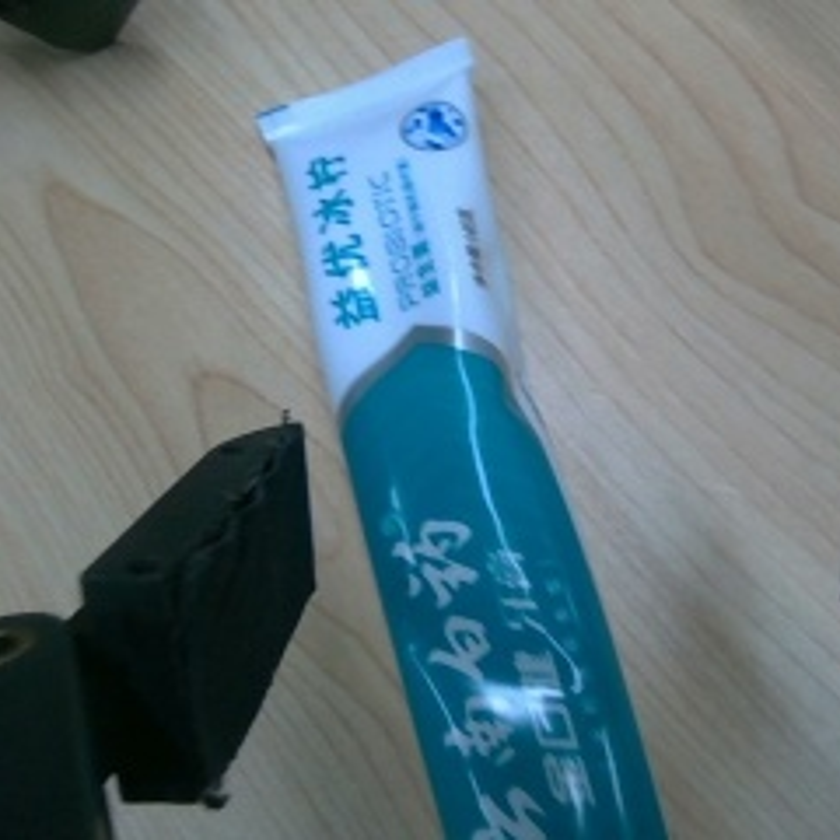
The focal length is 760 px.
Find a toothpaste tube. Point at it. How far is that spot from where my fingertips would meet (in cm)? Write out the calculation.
Where the fingertips would meet: at (573, 464), depth ≈ 11.2 cm
Toothpaste tube: at (516, 694), depth ≈ 10.8 cm
Ahead = object depth − fingertip depth = 10.8 − 11.2 = -0.4 cm
Right of the fingertips ≈ -0.8 cm
Down from the fingertips ≈ 3.3 cm
Total distance = √(ahead² + right² + down²) = √((-0.4)² + (-0.8)² + 3.3²) = 3.4 cm
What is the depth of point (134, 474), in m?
0.142
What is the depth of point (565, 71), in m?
0.167
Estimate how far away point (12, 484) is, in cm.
14.1
